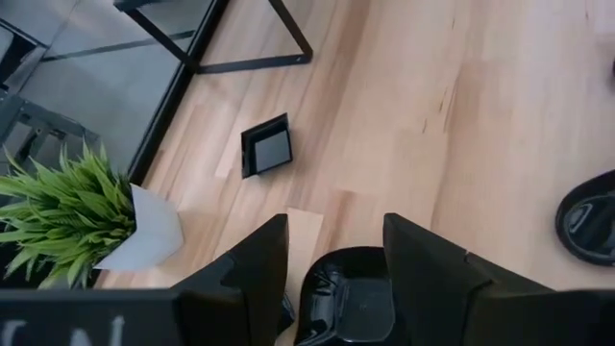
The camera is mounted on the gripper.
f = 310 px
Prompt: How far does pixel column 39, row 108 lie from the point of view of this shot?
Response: 2.168 meters

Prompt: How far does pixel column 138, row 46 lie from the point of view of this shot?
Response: 2.690 meters

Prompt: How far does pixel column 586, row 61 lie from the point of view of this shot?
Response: 0.237 meters

